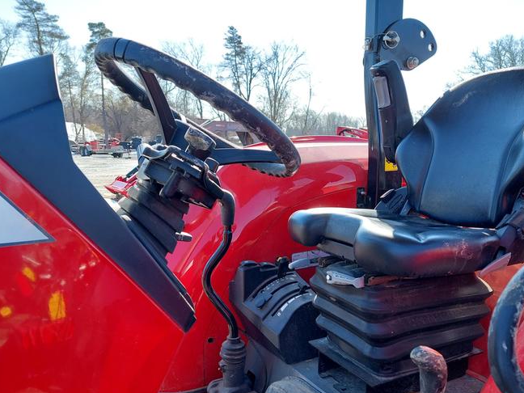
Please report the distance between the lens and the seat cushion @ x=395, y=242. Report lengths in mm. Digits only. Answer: 1447
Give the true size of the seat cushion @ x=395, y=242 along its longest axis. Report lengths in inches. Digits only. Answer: 18.1
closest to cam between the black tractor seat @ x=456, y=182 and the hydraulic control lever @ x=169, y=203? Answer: hydraulic control lever
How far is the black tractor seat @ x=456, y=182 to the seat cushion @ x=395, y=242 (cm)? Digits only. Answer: 46.5
